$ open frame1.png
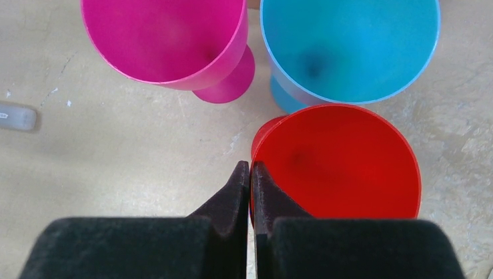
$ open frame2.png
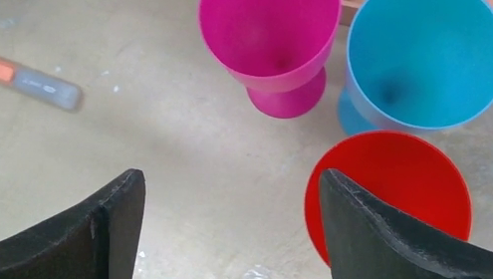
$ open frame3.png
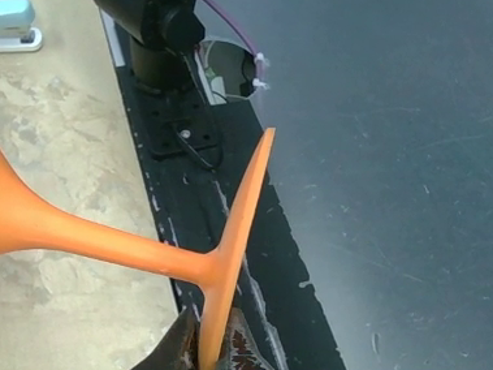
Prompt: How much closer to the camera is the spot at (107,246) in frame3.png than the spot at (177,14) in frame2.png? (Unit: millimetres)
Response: 303

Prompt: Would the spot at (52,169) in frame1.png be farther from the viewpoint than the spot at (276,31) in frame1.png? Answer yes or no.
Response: yes

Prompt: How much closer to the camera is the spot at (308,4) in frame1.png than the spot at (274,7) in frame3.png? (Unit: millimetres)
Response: 499

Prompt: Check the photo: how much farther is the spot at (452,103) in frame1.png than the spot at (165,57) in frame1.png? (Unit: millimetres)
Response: 71

